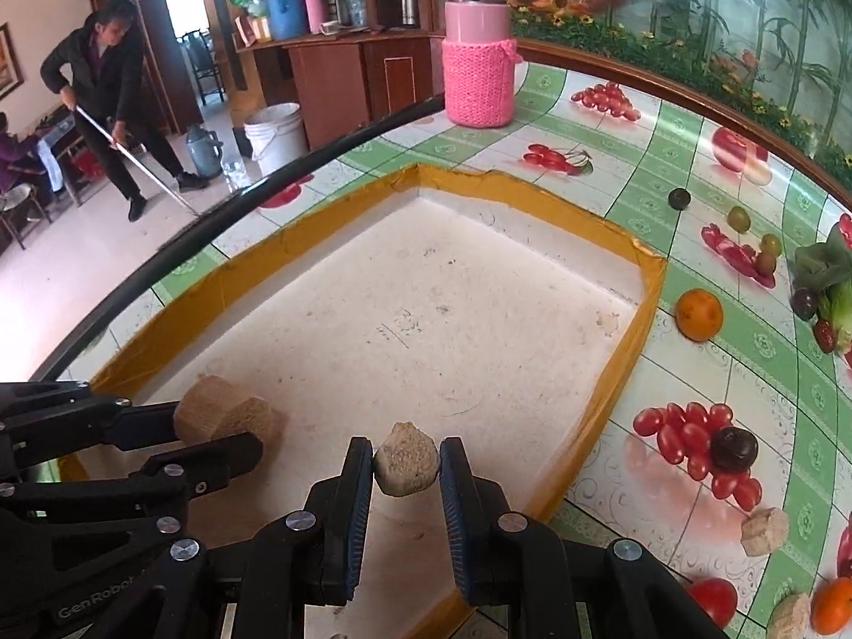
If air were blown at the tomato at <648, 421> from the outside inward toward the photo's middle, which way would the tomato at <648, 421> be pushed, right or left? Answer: left
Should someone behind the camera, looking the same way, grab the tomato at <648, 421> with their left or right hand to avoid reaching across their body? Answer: right
